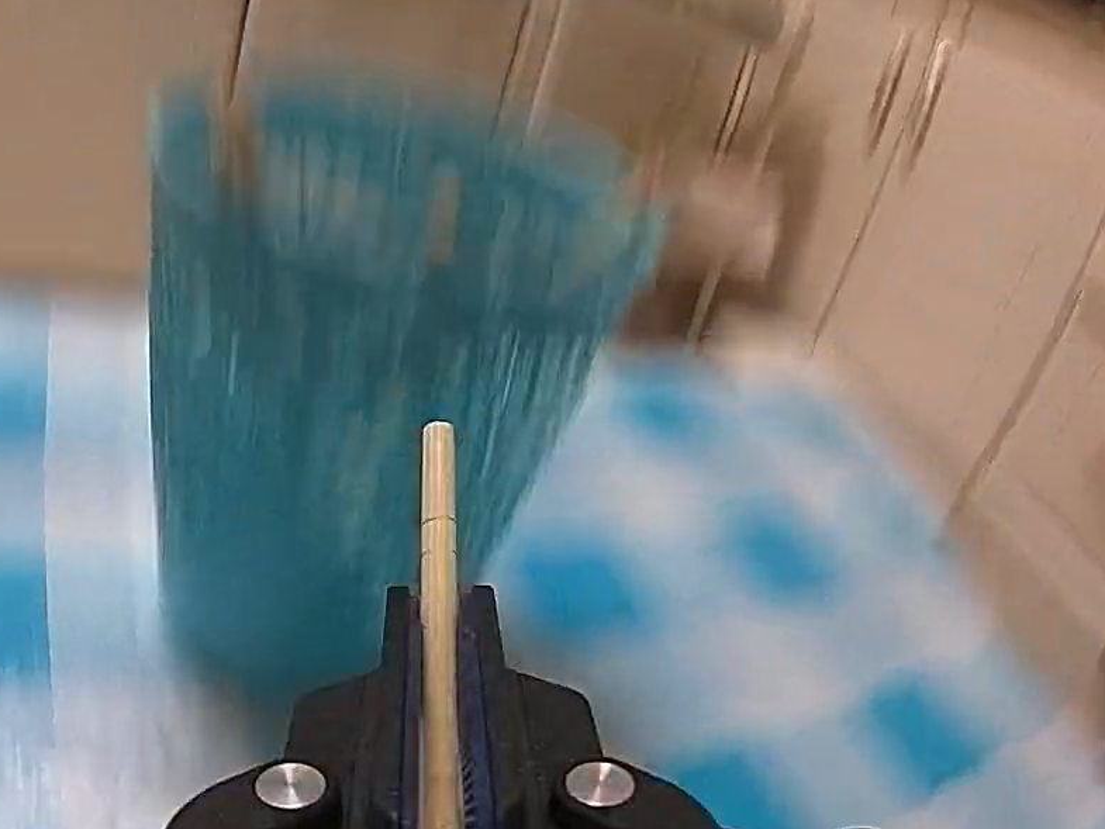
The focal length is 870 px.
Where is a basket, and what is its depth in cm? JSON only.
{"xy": [396, 263], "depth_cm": 17.6}
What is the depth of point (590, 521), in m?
0.38
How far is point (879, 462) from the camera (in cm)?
49.0
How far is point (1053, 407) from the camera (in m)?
0.74
